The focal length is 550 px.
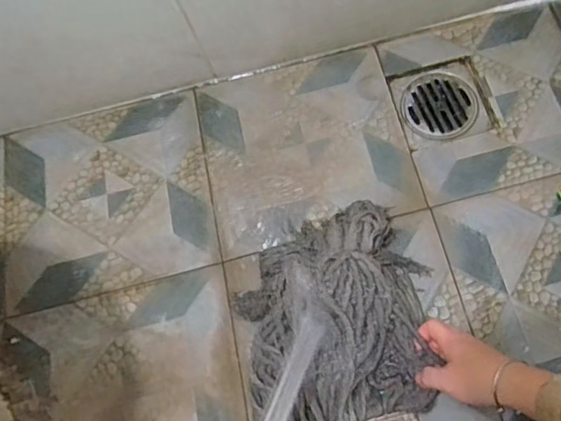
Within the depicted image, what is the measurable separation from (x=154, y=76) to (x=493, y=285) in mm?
493

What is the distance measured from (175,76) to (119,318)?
30.8 cm

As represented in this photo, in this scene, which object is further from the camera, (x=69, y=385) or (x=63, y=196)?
(x=63, y=196)

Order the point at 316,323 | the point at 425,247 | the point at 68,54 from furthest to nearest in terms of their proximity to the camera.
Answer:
the point at 68,54 → the point at 425,247 → the point at 316,323

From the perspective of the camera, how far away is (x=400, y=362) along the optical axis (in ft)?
1.819

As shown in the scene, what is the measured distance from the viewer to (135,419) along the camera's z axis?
2.016 ft

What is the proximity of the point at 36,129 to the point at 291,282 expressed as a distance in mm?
428

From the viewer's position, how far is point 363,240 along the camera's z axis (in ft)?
1.886

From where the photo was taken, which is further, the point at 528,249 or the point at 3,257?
the point at 3,257

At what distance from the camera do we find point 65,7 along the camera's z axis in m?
0.618

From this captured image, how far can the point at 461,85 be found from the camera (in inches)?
27.53

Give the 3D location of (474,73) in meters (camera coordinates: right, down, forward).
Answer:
(0.259, -0.183, 0.697)

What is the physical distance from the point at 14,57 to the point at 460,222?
1.802 ft

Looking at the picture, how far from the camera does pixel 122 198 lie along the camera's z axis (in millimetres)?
719

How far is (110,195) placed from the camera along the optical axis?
722 mm

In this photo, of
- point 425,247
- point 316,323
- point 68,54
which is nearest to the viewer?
point 316,323

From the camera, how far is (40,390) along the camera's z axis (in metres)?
0.642

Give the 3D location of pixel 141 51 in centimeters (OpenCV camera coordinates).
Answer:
(-16.3, -19.3, 69.2)

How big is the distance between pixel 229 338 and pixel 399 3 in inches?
18.03

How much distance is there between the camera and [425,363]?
1.794 feet

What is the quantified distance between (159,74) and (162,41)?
6.0cm

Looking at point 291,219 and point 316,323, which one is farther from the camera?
point 291,219

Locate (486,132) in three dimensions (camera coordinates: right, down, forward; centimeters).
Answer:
(26.2, -10.0, 66.4)
